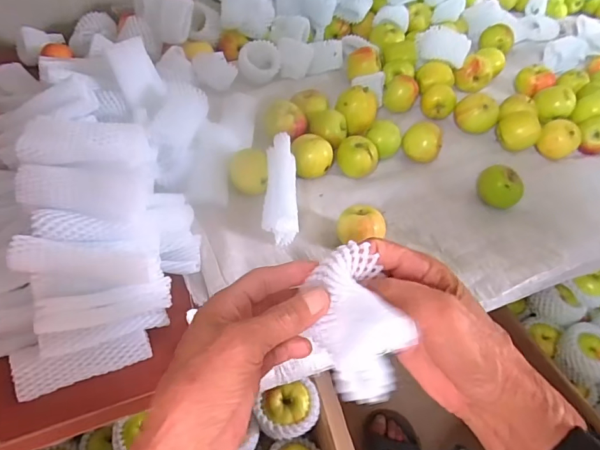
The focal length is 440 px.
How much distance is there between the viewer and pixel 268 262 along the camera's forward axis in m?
0.553

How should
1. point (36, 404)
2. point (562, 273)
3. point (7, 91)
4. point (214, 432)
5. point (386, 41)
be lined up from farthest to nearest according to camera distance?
point (386, 41) → point (7, 91) → point (562, 273) → point (36, 404) → point (214, 432)

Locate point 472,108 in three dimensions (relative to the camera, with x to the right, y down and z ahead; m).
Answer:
(0.286, -0.195, 0.751)

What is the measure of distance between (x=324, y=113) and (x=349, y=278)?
0.456m

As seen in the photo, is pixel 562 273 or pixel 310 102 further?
pixel 310 102

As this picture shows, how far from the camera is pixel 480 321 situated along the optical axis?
0.937 feet

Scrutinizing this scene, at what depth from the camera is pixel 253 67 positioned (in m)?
0.783

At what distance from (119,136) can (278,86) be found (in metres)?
0.388

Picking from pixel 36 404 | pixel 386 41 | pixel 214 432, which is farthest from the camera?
pixel 386 41

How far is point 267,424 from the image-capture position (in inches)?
22.36

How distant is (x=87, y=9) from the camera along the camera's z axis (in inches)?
33.32

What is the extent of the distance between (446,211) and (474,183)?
7.0cm

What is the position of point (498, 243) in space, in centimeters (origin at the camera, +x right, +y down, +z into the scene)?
(26.3, 2.5, 59.8)

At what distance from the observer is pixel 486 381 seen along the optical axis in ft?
0.914

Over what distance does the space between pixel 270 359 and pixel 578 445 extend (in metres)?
0.204

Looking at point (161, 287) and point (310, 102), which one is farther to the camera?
point (310, 102)

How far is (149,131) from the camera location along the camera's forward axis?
1.863ft

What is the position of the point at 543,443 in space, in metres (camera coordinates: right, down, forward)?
(0.145, 0.131, 0.272)

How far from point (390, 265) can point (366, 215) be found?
9.18 inches

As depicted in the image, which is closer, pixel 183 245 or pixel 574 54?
pixel 183 245

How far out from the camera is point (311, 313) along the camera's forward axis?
28.9cm

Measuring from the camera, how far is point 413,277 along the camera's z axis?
0.315 m

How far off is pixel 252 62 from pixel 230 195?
313 millimetres
